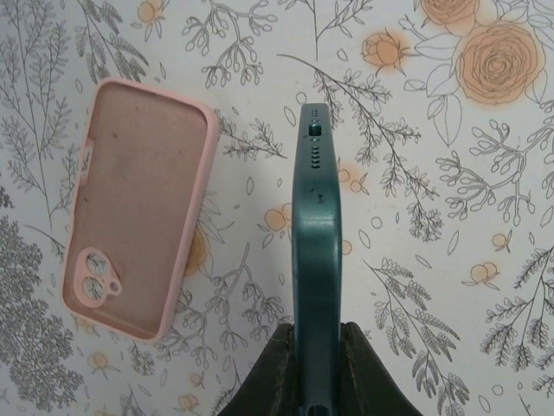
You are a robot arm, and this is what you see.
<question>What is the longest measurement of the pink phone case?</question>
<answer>Probably 0.154 meters.</answer>
